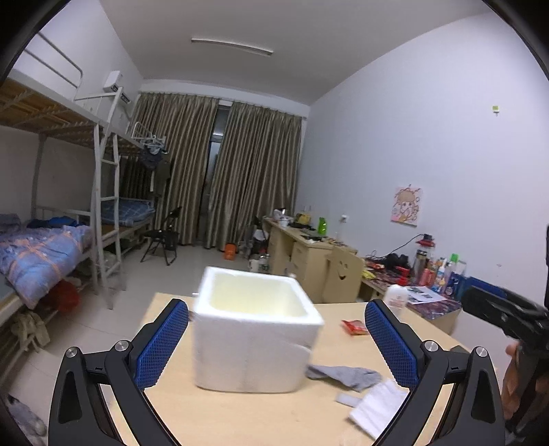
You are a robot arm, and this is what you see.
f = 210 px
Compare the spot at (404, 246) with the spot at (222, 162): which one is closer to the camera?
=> the spot at (404, 246)
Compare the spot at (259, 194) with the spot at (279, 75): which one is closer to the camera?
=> the spot at (279, 75)
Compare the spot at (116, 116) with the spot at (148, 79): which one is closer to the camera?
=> the spot at (116, 116)
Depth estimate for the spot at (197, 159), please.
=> 10.8 ft
